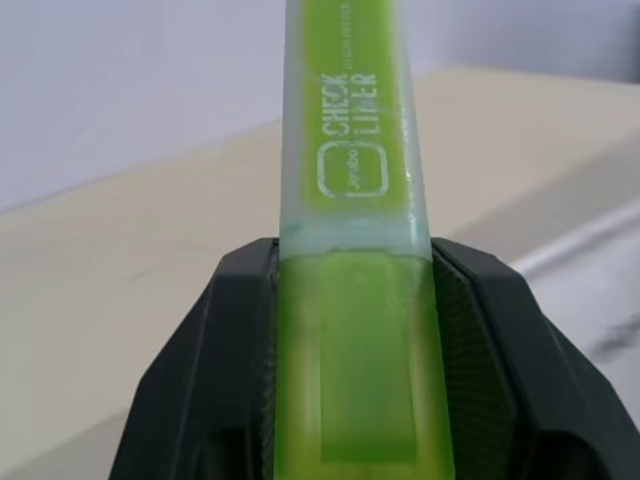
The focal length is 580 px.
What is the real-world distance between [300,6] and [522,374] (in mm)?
86

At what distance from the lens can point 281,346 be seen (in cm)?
8.2

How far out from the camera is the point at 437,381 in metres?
0.08

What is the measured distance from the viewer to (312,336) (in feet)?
0.27

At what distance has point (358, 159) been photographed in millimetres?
96

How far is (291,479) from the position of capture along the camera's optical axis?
7.6 centimetres

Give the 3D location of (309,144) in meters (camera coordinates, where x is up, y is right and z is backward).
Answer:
(0.016, -0.002, -0.098)

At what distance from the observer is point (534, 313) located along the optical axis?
0.07 m

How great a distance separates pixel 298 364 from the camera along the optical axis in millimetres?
80

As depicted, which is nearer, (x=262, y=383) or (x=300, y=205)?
(x=262, y=383)

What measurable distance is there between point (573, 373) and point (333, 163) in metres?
0.05

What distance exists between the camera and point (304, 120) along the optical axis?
10.1 centimetres

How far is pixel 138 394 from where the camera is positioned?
0.206 ft

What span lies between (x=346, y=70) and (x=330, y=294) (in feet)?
0.15

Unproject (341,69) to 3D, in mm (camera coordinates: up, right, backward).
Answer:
(32, 4, -107)

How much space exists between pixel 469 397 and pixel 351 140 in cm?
4.7

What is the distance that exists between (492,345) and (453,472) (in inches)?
0.86

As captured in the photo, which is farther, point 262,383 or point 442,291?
point 442,291

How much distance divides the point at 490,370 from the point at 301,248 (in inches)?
1.39

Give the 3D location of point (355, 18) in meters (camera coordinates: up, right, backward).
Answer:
(0.045, 0.007, -0.114)
